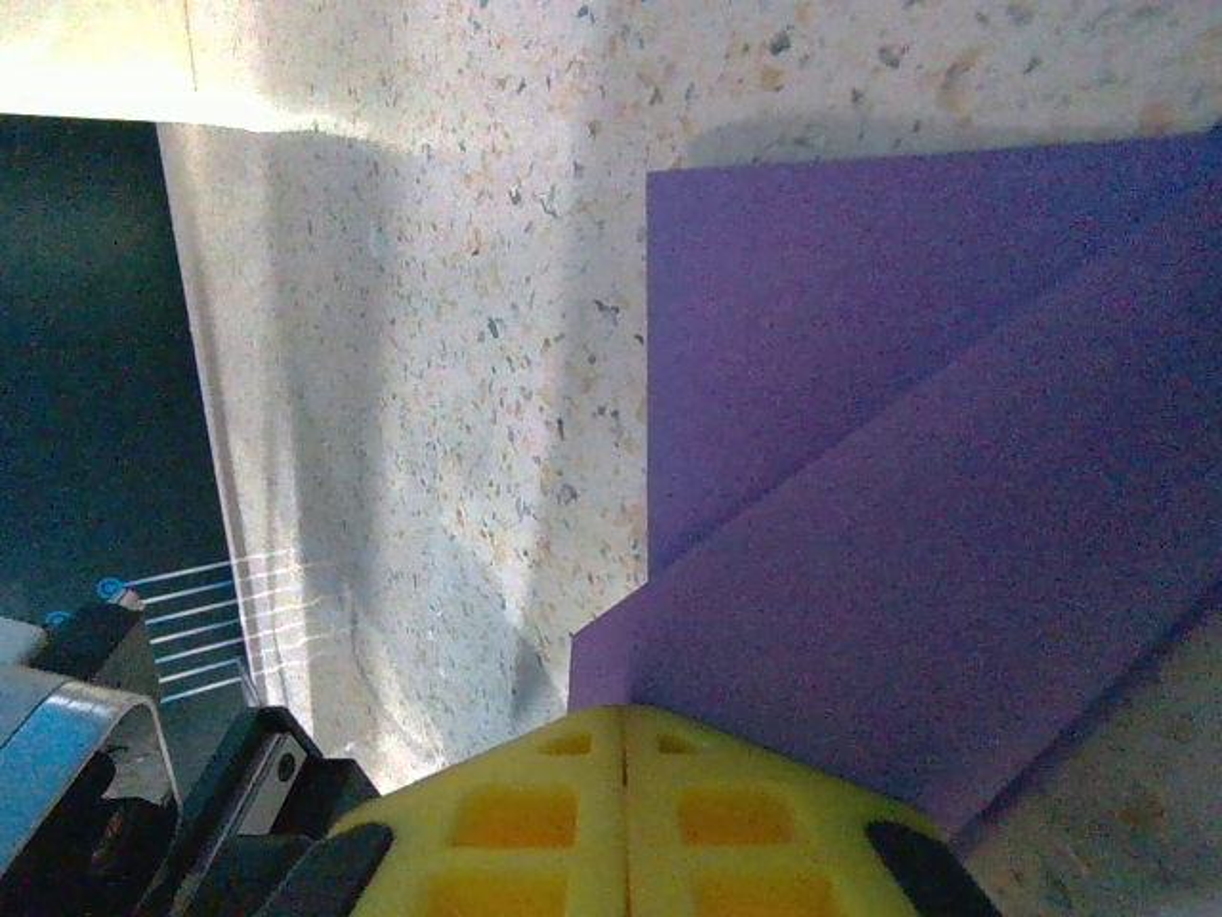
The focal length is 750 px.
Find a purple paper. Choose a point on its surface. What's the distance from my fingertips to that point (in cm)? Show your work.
Where the fingertips would meet: pixel (625, 744), depth ≈ 9.3 cm
Purple paper: pixel (919, 610), depth ≈ 6.8 cm
Ahead = object depth - fingertip depth = 6.8 - 9.3 = -2.5 cm
Right of the fingertips ≈ 2.6 cm
Down from the fingertips ≈ -2.1 cm
Straight-line distance = √(ahead² + right² + down²) = √((-2.5)² + 2.6² + (-2.1)²) = 4.2 cm
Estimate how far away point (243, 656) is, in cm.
68.3
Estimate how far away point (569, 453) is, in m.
0.133
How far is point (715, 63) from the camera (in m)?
0.089
